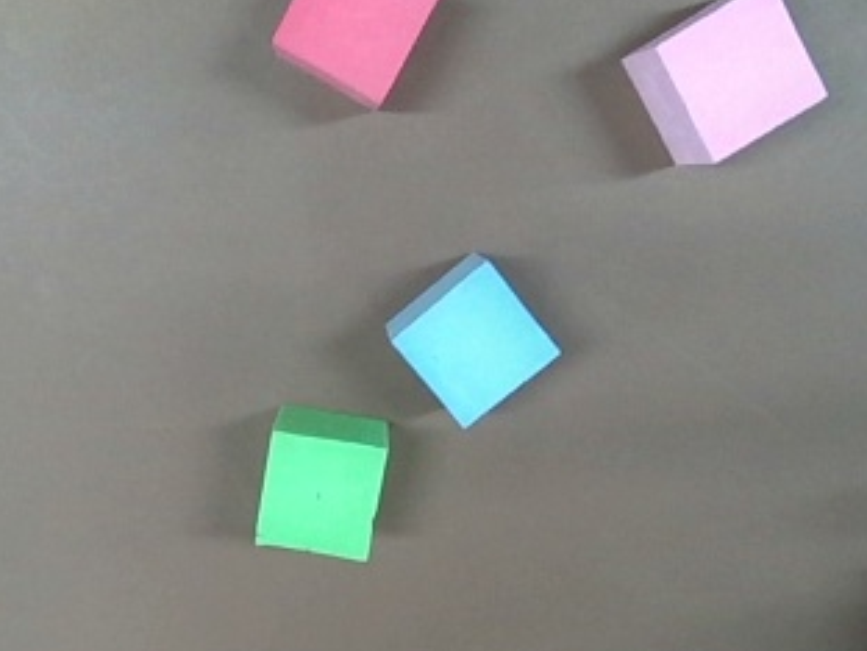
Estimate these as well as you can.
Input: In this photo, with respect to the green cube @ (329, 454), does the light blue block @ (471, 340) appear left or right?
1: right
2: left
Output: 1
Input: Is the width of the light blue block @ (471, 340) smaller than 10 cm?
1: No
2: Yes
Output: 2
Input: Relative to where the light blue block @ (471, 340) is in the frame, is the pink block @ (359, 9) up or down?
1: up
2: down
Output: 1
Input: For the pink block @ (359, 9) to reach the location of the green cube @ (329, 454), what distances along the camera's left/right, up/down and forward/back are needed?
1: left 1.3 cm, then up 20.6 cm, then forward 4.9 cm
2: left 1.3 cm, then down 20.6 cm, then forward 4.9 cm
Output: 2
